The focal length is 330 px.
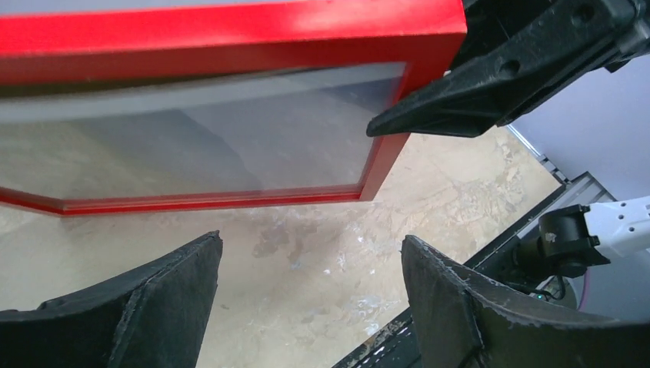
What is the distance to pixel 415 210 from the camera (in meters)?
0.570

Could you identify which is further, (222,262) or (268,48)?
(222,262)

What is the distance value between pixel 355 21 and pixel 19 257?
52.2 centimetres

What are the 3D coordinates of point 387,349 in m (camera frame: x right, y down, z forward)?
(0.087, 0.229, 0.454)

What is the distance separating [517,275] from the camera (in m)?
0.536

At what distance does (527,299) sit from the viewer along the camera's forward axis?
7.9 centimetres

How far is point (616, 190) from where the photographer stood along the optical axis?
0.660m

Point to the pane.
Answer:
(198, 130)

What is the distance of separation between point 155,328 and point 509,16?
214mm

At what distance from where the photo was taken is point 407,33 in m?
0.139

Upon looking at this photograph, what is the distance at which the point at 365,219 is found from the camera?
0.544 metres

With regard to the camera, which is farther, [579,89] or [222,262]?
[579,89]

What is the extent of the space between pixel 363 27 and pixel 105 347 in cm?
13.7

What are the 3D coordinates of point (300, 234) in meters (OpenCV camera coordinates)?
(-0.038, 0.078, 0.510)

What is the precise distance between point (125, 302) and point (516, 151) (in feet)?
2.522

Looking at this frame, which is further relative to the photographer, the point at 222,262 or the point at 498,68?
the point at 222,262

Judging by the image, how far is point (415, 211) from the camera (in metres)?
0.569

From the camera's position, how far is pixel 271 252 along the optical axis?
1.598 feet
